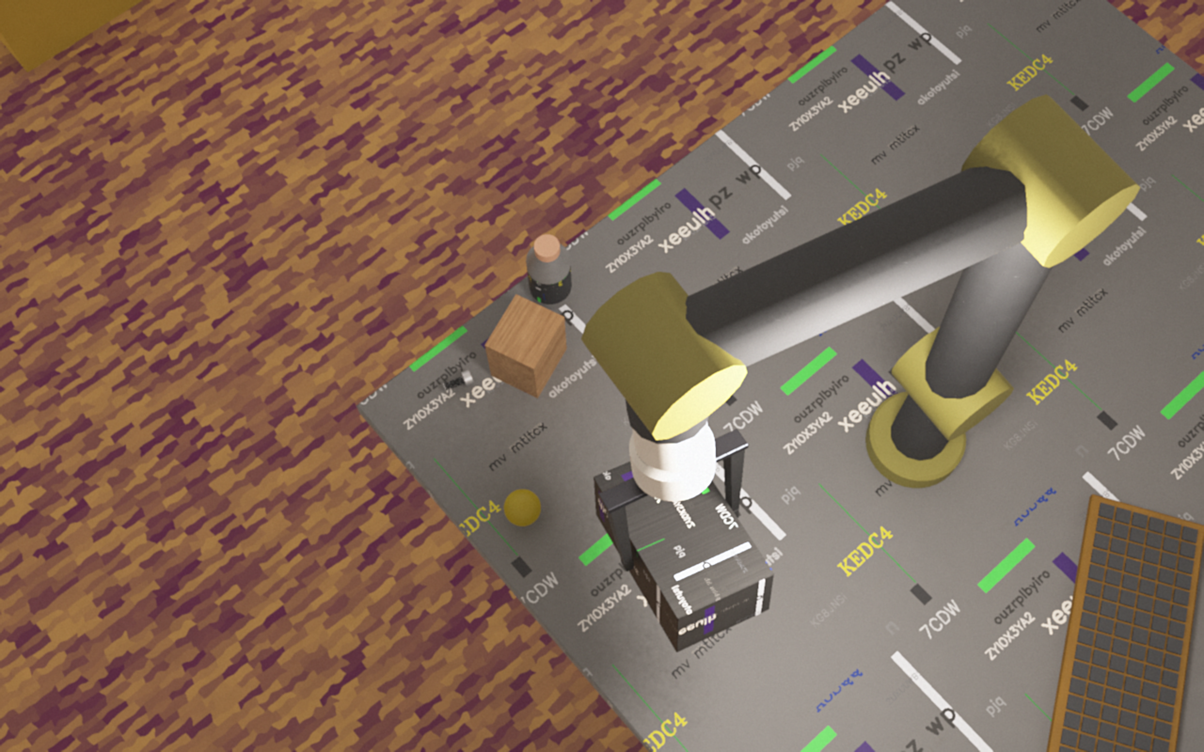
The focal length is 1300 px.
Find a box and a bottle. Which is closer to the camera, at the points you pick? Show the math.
Box: pixel (691, 561), depth ≈ 114.1 cm
Bottle: pixel (549, 273), depth ≈ 153.9 cm
Depths: 114.1 < 153.9
Answer: box
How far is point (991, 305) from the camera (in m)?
1.10
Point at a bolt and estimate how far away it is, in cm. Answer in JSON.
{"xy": [460, 381], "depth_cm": 156.8}
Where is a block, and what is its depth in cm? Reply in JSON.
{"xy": [526, 346], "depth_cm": 150.1}
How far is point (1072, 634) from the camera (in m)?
1.44
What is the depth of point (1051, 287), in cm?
162.9
